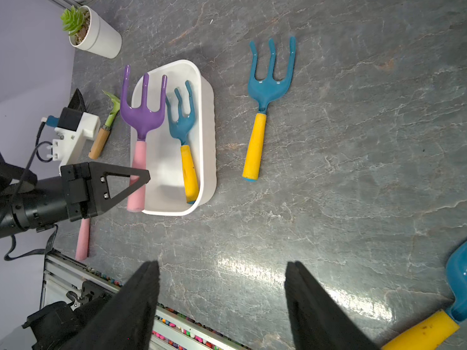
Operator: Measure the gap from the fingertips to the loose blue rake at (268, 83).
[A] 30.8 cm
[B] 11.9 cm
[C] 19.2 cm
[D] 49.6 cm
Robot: A
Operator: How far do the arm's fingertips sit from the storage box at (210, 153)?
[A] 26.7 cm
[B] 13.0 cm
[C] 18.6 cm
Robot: A
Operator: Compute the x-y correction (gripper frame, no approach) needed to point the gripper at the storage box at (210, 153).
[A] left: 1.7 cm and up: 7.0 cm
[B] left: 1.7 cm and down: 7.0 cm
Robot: B
